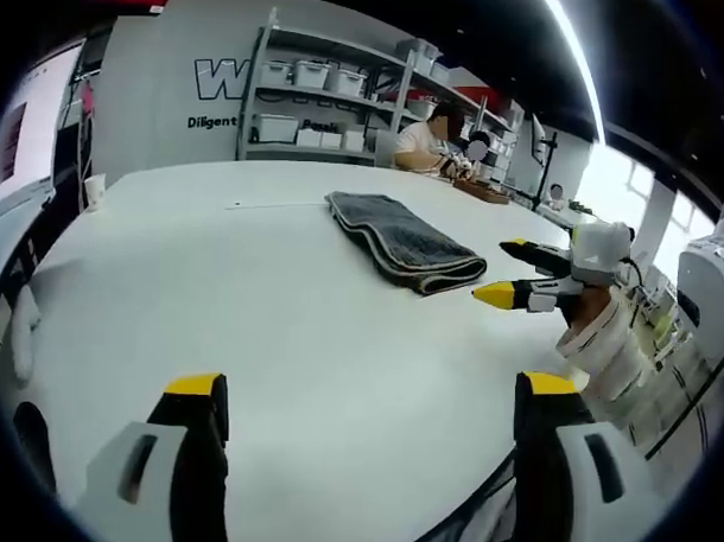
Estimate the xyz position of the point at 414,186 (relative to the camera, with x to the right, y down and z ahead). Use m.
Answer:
(0.226, -0.363, 1.024)

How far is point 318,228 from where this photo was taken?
0.46 meters

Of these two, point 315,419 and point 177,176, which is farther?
point 177,176

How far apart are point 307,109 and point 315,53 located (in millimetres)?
693

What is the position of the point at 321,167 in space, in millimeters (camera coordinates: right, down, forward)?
(-176, -437, 995)

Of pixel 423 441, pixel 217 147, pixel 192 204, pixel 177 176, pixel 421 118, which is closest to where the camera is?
pixel 423 441

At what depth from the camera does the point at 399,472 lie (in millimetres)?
137

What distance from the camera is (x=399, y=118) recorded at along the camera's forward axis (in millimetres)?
2323

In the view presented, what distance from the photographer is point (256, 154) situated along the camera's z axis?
7.237ft

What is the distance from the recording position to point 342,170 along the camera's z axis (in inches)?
40.21

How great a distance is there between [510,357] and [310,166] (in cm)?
99.6

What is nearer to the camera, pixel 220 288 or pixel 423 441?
pixel 423 441

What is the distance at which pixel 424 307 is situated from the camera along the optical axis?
31.6 centimetres

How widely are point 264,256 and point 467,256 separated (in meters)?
0.32

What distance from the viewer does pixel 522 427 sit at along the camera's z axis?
0.216ft

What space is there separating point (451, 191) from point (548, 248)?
3.211 feet

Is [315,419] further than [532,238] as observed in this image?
No

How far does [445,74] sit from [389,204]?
10.241ft

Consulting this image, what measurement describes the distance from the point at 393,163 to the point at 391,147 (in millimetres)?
181

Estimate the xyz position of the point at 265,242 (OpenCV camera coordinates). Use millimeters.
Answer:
(-153, -44, 375)

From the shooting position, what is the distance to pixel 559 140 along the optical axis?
3962 mm

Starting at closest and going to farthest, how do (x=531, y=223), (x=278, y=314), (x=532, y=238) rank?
(x=278, y=314)
(x=532, y=238)
(x=531, y=223)

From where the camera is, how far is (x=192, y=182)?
0.59m
